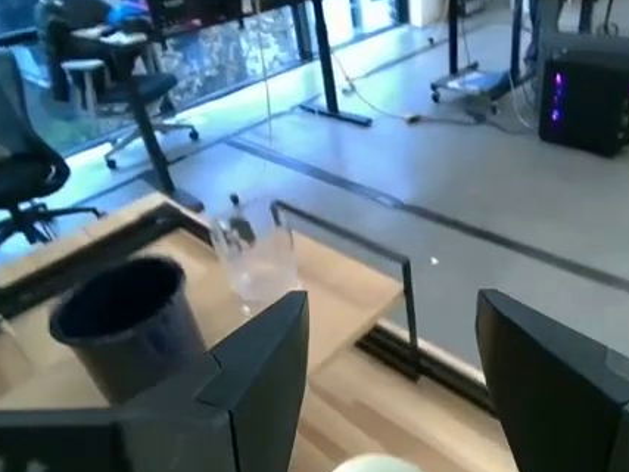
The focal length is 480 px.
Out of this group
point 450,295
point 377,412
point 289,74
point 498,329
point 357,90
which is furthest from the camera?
point 289,74

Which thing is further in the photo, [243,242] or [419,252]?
[419,252]

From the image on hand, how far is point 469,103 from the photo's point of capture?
134.92 inches

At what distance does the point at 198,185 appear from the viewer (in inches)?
120.01

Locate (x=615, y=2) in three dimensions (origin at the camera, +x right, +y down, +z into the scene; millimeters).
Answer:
(1828, -1422, 2715)

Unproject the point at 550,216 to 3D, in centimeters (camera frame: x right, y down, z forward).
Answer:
(116.6, -9.8, 226.4)

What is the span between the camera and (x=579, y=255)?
6.552 feet

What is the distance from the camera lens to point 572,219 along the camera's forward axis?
2.22 m

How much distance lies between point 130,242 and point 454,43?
3.48 m

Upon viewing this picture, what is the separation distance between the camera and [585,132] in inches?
103.89

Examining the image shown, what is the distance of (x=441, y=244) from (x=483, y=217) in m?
0.31

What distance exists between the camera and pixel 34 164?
2.42 metres

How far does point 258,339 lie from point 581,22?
3.34 meters

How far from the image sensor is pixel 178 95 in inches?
154.38

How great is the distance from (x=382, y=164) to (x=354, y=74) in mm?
1818

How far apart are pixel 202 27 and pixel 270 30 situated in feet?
6.91

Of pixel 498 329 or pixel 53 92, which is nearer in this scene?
pixel 498 329

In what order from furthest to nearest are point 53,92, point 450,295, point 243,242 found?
point 53,92 → point 450,295 → point 243,242

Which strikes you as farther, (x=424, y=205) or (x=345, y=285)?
(x=424, y=205)

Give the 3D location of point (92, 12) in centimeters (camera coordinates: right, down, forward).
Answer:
(-132.6, -133.8, 293.9)

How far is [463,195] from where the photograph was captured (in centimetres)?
252.0

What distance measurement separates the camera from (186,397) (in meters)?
0.06

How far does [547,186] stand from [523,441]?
2.70 metres
